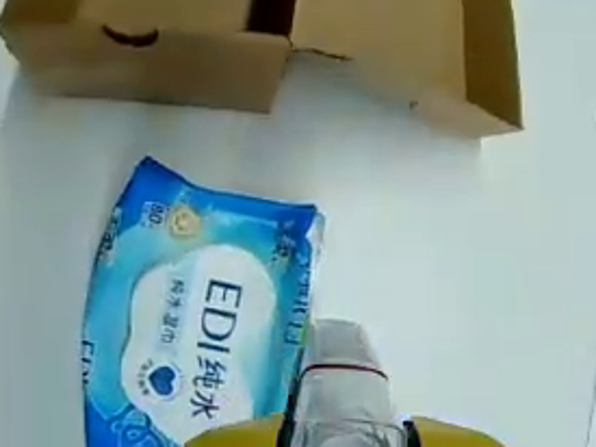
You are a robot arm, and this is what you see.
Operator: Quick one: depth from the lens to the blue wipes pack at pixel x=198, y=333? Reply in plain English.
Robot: Somewhere near 22.5 cm.
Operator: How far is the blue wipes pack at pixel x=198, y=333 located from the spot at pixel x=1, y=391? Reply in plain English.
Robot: Approximately 15.1 cm.
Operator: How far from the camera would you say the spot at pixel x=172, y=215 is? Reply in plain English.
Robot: Somewhere near 22.8 cm.
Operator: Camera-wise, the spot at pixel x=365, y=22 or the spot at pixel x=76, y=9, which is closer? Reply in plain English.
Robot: Closer: the spot at pixel x=365, y=22
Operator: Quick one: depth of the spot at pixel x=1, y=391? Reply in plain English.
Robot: 23.5 cm, roughly.
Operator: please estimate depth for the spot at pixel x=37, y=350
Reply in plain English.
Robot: 24.3 cm or so.
